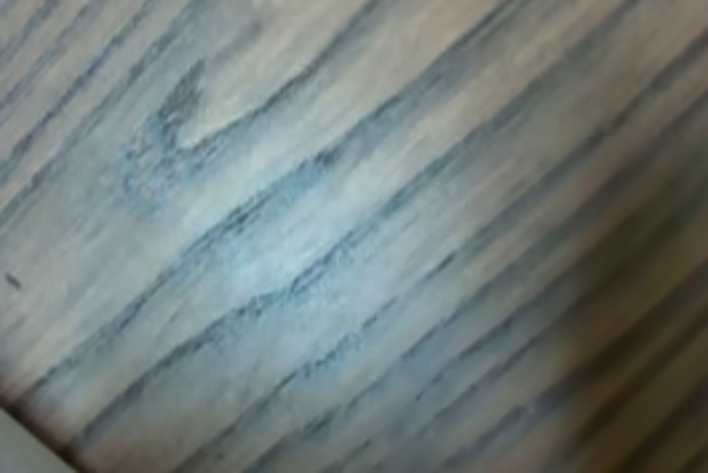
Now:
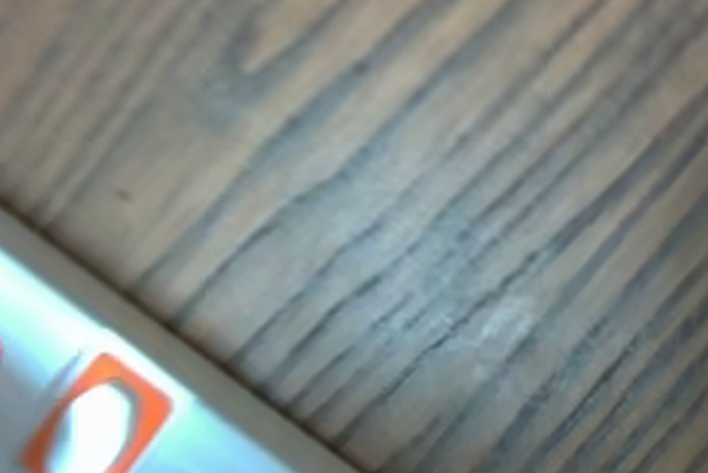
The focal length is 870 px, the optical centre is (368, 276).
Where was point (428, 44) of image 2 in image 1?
[413, 139]
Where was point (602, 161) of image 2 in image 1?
[611, 306]
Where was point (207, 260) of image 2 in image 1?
[118, 374]
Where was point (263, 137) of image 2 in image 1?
[197, 230]
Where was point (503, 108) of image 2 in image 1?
[499, 229]
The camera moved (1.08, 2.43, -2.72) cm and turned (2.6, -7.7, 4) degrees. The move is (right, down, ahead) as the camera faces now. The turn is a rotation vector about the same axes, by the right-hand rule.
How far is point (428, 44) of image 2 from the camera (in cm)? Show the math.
In image 1: (413, 139)
Lens distortion: small
With the camera's turn undone = (413, 139) rotated by (-2.6, 7.7, -4) degrees = (523, 170)
Disparity in y = 170 - 44 = 126 px
Pixels from centre = 170 - 276 = -106 px
Depth = (focal length * move down - pixels from centre * move ahead) / disparity = (870 * 2.43 - (-106) * (-2.72)) / 126 = (2114.1 - 288.32) / 126 = 1825.78 / 126 = 14.5 cm
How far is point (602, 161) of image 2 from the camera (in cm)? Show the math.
In image 1: (611, 306)
Lens distortion: small
With the camera's turn undone = (611, 306) rotated by (-2.6, 7.7, -4) degrees = (746, 326)
Disparity in y = 326 - 161 = 165 px
Pixels from centre = 326 - 276 = 50 px
Depth = (focal length * move down - pixels from centre * move ahead) / disparity = (870 * 2.43 - 50 * (-2.72)) / 165 = (2114.1 - (-136)) / 165 = 2250.1 / 165 = 13.6 cm
